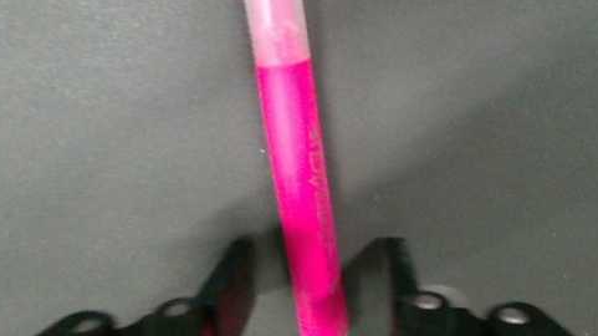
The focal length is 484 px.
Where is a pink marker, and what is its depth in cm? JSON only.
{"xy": [290, 129], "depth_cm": 14.0}
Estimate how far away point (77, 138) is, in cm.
14.5
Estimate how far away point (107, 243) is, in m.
0.155
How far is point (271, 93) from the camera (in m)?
0.138
